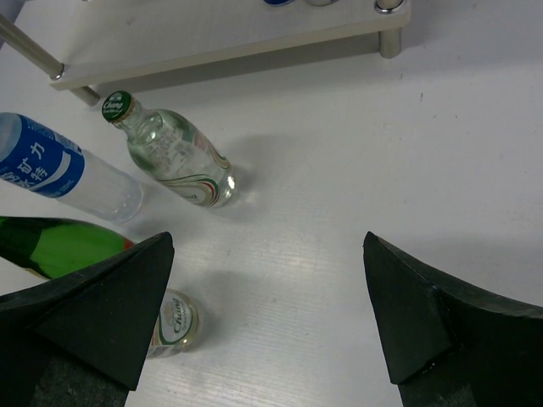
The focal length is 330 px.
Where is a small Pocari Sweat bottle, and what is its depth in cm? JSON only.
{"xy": [44, 163], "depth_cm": 31.1}
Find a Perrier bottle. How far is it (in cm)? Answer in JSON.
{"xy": [53, 248], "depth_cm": 29.3}
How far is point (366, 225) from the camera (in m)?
0.33
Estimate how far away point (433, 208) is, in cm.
31.7
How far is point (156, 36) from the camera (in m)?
0.44
